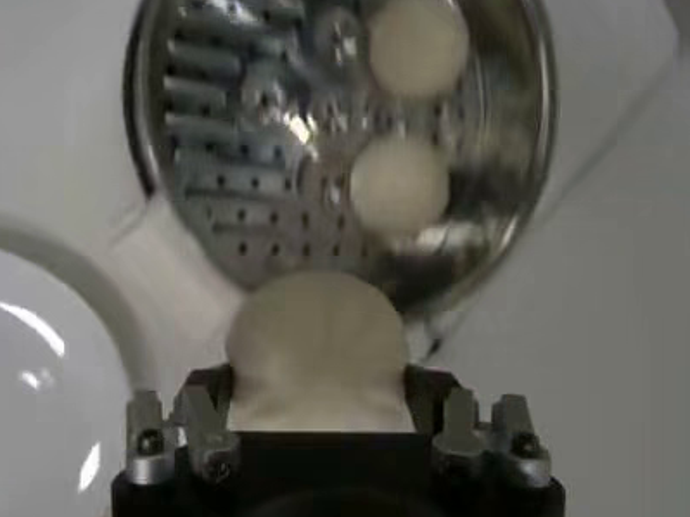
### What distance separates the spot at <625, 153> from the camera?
About 74 centimetres

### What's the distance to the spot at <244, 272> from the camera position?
About 40 centimetres

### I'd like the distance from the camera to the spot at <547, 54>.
About 40 centimetres

